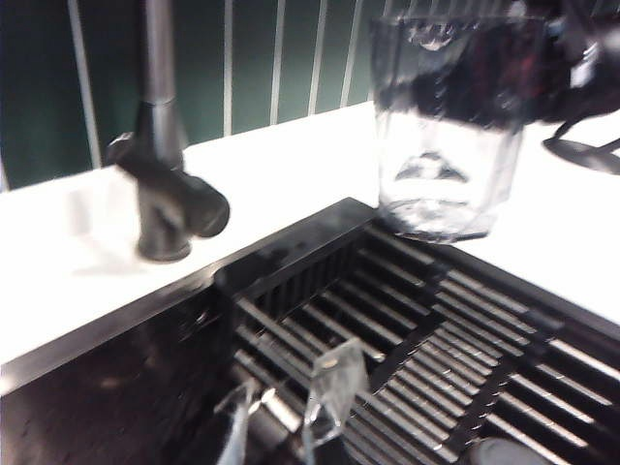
The faucet at (179, 205) — left of the gripper or not?
Options: No | Yes
Yes
Tell me how much farther the gripper must advance to line up with the faucet at (179, 205).
Options: 4.4 inches | 8.4 inches | 2.3 inches | 1.2 inches
8.4 inches
